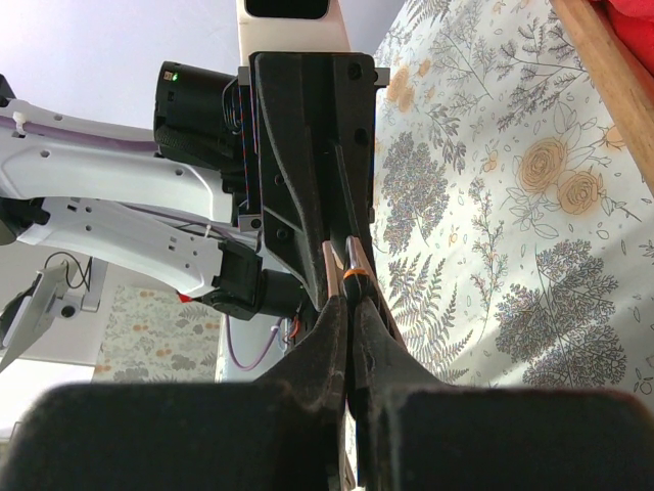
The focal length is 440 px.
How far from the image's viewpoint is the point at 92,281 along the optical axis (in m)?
0.918

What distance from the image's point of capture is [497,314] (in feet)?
0.980

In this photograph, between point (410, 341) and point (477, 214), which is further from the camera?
point (410, 341)

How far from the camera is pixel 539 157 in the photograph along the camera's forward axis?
29.8cm

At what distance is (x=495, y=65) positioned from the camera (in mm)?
365

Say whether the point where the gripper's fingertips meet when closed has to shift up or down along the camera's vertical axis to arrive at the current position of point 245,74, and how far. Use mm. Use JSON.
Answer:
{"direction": "up", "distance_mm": 105}

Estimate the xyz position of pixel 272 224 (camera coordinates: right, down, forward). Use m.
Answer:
(-0.029, -0.011, 0.242)

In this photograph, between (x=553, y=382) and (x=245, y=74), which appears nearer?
(x=245, y=74)

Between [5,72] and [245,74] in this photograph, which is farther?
[5,72]

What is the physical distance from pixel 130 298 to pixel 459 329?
2384 millimetres

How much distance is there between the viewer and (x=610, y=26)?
216mm

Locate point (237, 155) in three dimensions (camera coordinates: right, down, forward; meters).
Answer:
(-0.063, -0.063, 0.320)

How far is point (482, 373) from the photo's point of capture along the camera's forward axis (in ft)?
0.977

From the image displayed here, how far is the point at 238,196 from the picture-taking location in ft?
1.165

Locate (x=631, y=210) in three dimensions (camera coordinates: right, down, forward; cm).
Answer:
(16.5, -1.9, 22.8)

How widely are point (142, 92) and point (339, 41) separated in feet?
1.897

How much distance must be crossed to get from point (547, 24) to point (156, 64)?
0.558 metres

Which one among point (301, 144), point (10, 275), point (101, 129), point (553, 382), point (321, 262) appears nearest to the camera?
point (321, 262)

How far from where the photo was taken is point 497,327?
0.296 meters

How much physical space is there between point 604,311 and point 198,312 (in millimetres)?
2399

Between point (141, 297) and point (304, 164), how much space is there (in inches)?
96.54

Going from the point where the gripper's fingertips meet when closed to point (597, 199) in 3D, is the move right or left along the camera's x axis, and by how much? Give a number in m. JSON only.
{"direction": "right", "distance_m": 0.149}

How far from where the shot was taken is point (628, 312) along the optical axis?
0.216m

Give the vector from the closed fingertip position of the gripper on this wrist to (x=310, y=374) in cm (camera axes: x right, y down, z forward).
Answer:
(-1.2, 0.4, -6.9)

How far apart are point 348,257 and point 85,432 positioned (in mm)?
149

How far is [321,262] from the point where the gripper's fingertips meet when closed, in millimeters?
39

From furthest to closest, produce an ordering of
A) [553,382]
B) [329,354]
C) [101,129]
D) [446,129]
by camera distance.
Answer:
[446,129] → [101,129] → [553,382] → [329,354]
